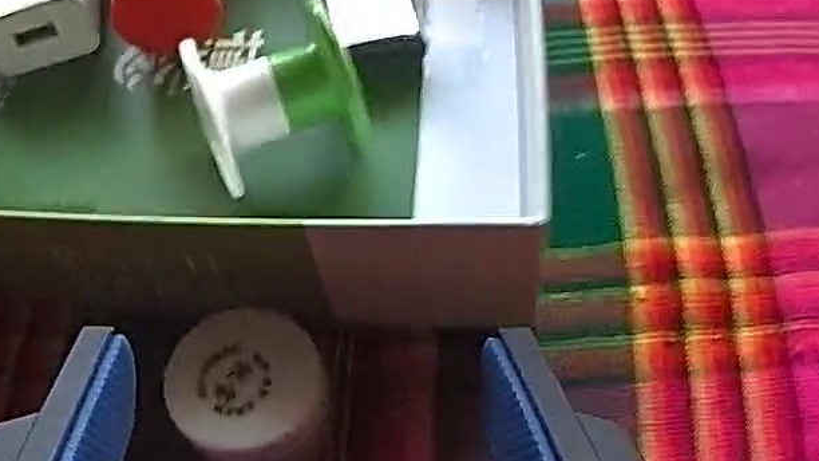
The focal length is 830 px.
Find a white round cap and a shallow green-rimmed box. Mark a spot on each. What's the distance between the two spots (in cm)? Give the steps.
White round cap: at (248, 374), depth ≈ 13.4 cm
Shallow green-rimmed box: at (455, 259), depth ≈ 13.0 cm
Difference in the image plane ≈ 3.9 cm
Depth difference = 13.4 - 13.0 = 0.4 cm
Total distance = sqrt(difference in the image plane^2 + depth difference^2) = sqrt(3.9^2 + 0.4^2) = 3.9 cm
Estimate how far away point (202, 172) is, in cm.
18.6
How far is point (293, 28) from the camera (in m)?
0.210
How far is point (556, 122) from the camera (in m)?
0.177
